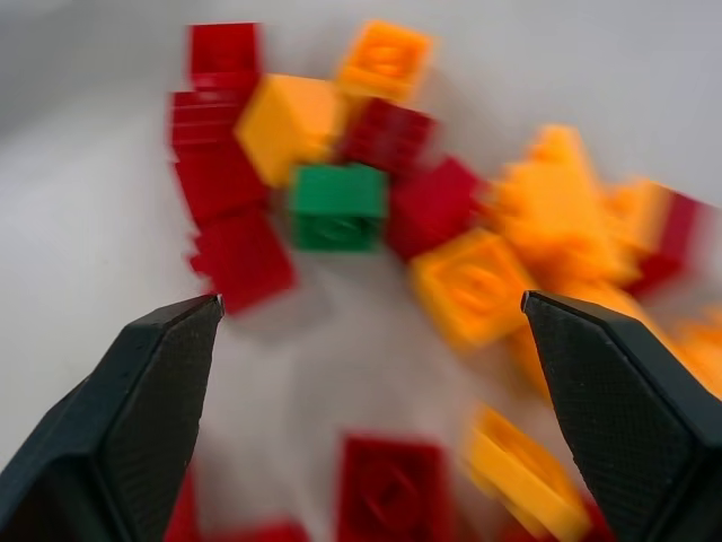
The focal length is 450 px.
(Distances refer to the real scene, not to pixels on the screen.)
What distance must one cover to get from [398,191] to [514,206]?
3.8cm

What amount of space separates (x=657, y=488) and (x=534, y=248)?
3.51 inches

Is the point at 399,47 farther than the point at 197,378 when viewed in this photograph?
Yes

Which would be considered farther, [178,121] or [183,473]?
[178,121]

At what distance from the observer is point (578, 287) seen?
13.9 cm

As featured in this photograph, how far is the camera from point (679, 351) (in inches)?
5.14

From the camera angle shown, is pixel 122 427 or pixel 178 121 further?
pixel 178 121

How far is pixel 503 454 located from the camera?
0.12 metres

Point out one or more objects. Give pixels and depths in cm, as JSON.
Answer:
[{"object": "green block", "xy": [336, 202], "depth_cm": 14.4}]

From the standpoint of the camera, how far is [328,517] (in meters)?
0.13

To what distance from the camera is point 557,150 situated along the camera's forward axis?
0.504 feet

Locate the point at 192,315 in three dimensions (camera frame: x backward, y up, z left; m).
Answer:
(-0.089, -0.009, 0.032)

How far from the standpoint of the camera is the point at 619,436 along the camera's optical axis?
0.07 meters

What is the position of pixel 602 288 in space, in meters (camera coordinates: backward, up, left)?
(-0.135, -0.005, -0.076)

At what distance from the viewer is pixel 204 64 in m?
0.18

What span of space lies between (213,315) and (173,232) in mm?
81

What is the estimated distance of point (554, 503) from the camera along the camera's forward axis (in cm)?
11.0

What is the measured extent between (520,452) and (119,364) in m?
0.10
